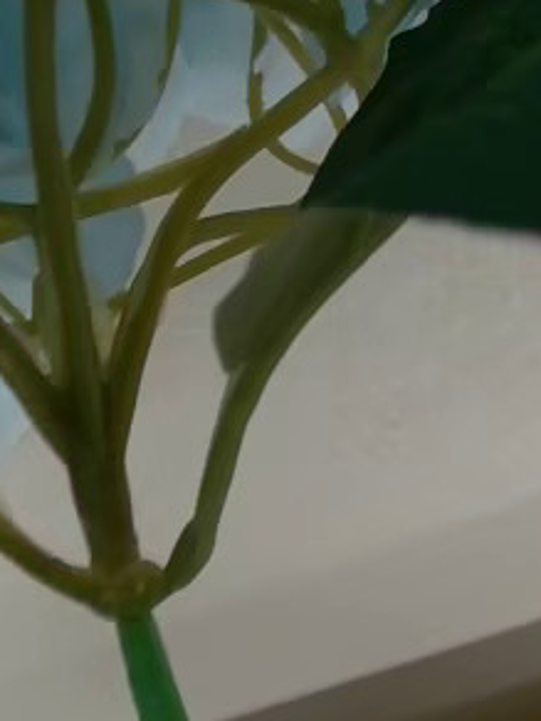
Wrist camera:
<question>Is the point at [198, 134] or the point at [213, 571] the nearer one?
a. the point at [213, 571]
b. the point at [198, 134]</question>
<answer>b. the point at [198, 134]</answer>
<question>Is the point at [201, 327] or the point at [161, 33] the nearer one?
a. the point at [161, 33]
b. the point at [201, 327]</question>
<answer>a. the point at [161, 33]</answer>
<question>Is the point at [208, 117] or the point at [398, 467] the nearer one?
a. the point at [208, 117]
b. the point at [398, 467]</question>
<answer>a. the point at [208, 117]</answer>
